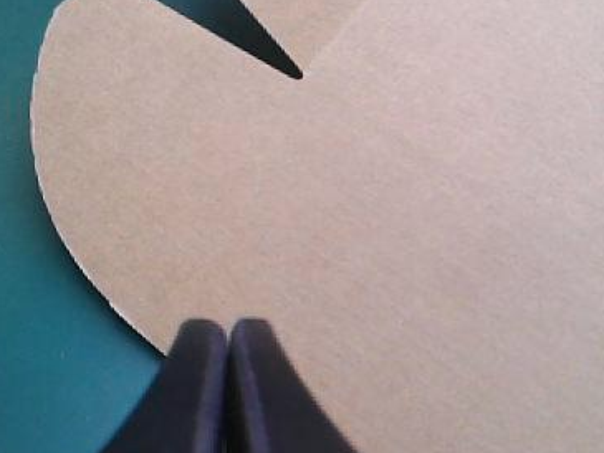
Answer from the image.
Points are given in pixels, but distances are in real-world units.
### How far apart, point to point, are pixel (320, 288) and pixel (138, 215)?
~6.8 centimetres.

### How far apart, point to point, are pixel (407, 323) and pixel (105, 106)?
~13.8 centimetres.

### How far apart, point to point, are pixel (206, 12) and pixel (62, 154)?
~9.6 centimetres.

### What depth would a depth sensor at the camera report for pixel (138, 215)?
~28.3 centimetres.

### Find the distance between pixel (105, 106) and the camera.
~30.6 centimetres.

